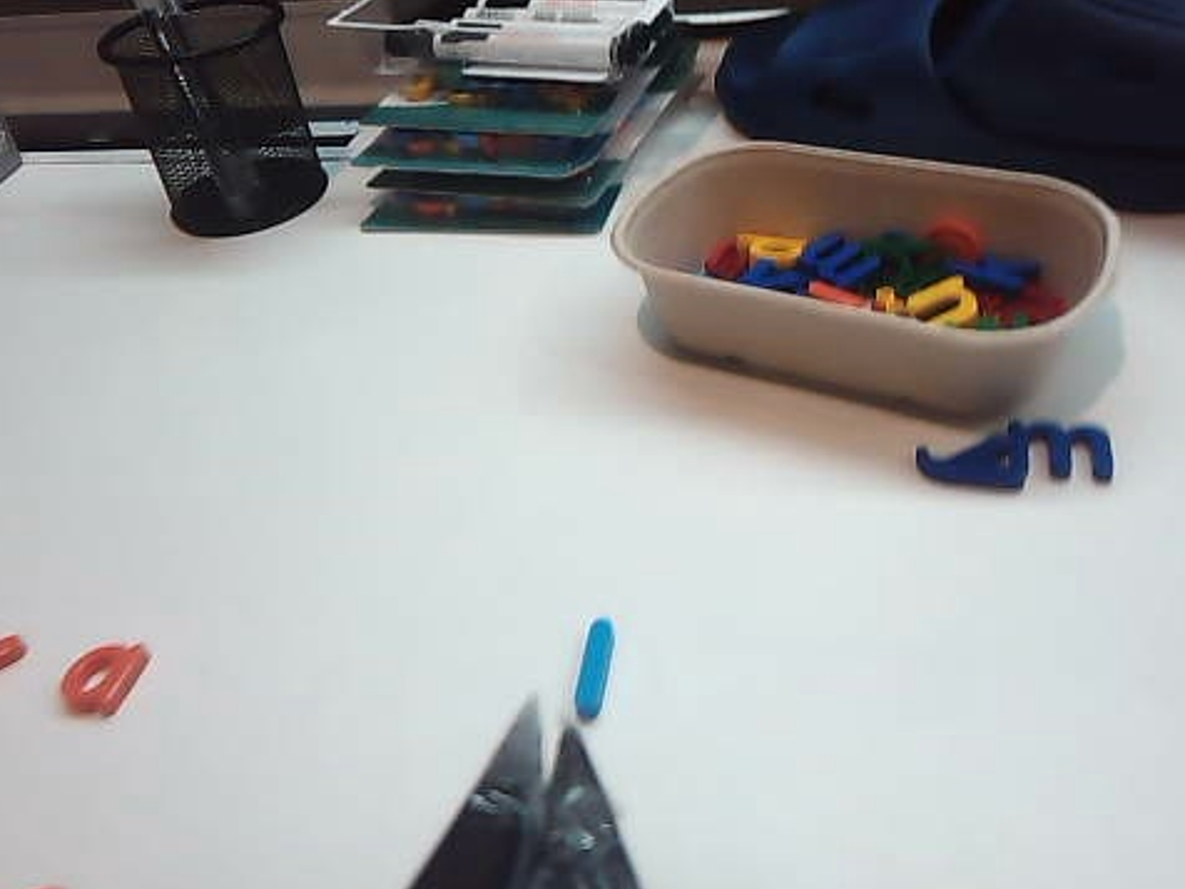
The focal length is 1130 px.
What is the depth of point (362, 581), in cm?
38.0
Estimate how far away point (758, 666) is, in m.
0.335
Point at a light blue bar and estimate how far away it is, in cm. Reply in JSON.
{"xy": [596, 671], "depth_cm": 33.3}
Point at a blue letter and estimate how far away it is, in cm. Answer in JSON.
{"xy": [1019, 456], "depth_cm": 38.7}
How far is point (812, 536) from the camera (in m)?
0.375
